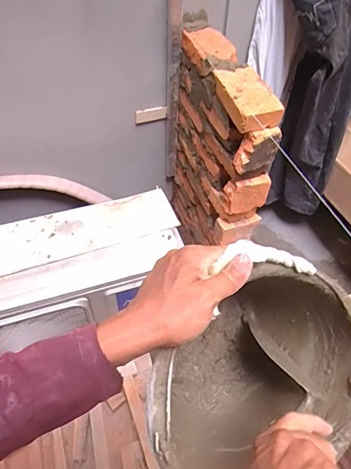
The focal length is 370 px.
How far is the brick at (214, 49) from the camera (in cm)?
97.8
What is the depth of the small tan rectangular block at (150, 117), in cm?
124.3
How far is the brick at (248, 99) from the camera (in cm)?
85.9
